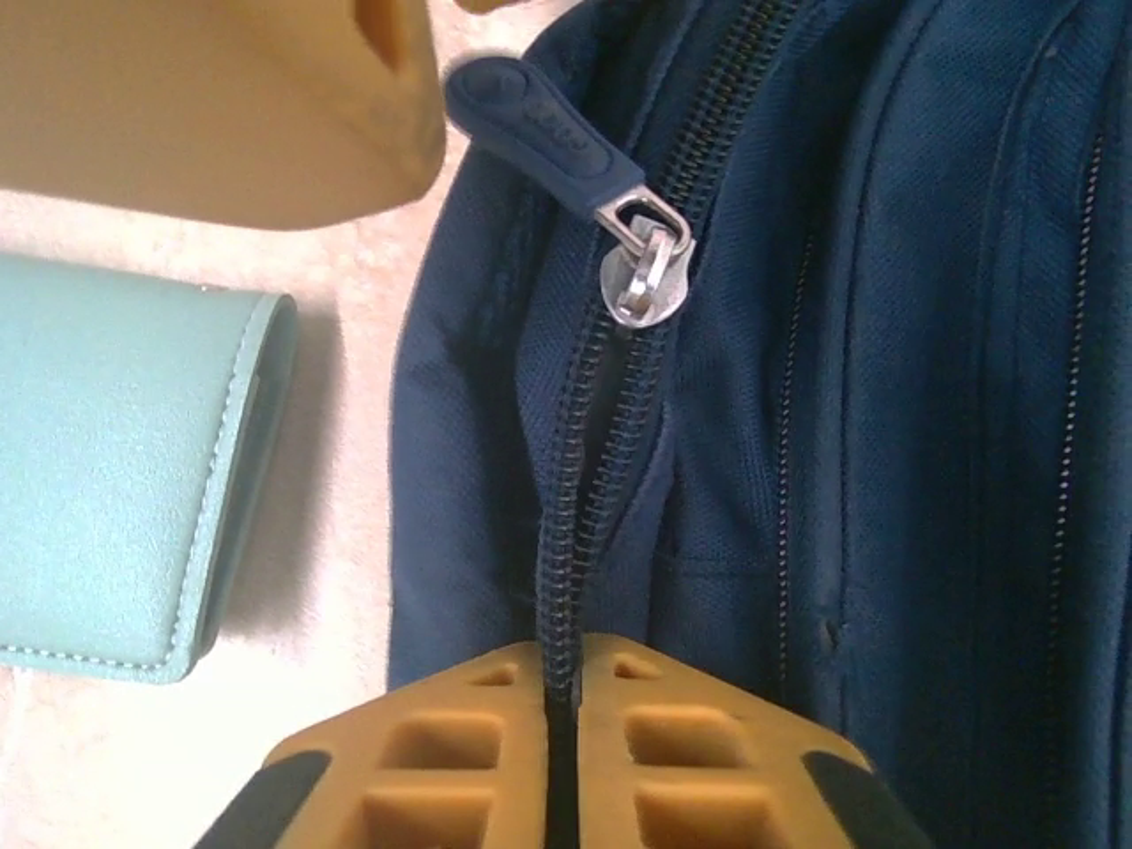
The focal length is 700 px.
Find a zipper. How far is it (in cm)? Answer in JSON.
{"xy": [1058, 556], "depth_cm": 9.8}
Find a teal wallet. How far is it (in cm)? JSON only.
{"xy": [144, 384], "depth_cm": 13.1}
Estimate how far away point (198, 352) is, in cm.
13.3
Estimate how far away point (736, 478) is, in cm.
10.8
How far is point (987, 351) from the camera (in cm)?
10.6
